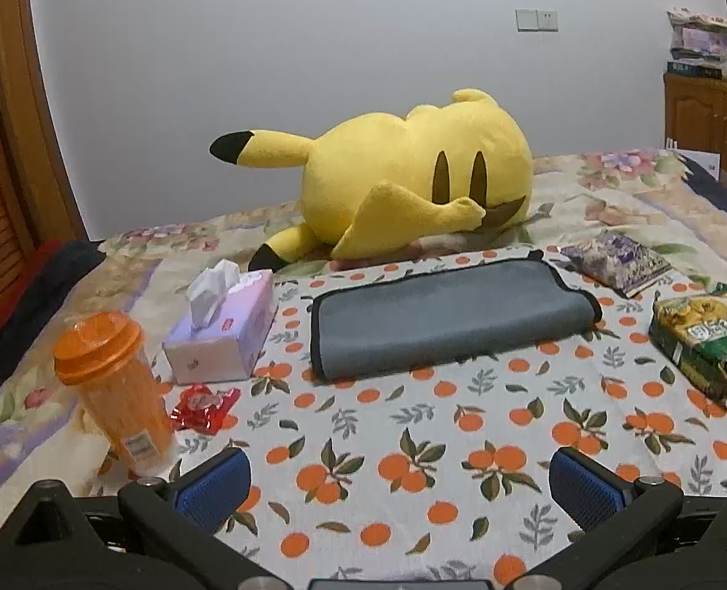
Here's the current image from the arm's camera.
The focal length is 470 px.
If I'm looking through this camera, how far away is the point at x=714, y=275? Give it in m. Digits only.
0.532
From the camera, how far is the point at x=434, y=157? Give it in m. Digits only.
0.709
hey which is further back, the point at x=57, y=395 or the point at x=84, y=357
point at x=57, y=395
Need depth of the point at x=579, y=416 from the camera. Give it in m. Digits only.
0.348
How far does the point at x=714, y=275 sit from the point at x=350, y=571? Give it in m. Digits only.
0.620
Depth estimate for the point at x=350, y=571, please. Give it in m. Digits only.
0.261
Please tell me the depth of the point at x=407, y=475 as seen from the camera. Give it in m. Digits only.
0.328
